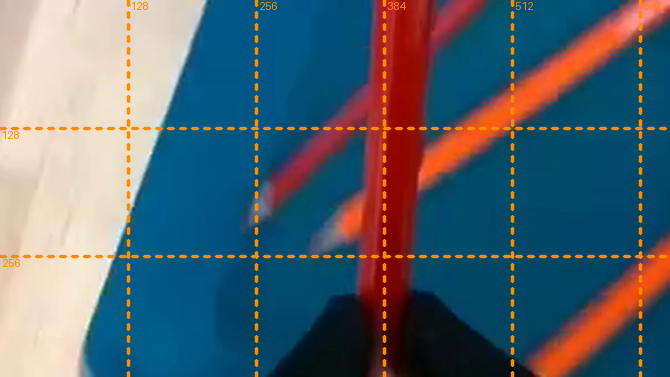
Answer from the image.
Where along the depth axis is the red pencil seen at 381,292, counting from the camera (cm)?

10.0

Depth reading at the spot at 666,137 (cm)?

21.8

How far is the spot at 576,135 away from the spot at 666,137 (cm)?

2.6

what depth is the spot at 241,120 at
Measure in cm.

21.4

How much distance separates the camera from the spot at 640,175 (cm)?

21.9

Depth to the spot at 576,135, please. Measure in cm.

22.2

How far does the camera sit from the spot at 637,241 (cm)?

22.0

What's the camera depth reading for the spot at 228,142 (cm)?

21.2

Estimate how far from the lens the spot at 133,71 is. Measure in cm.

25.4

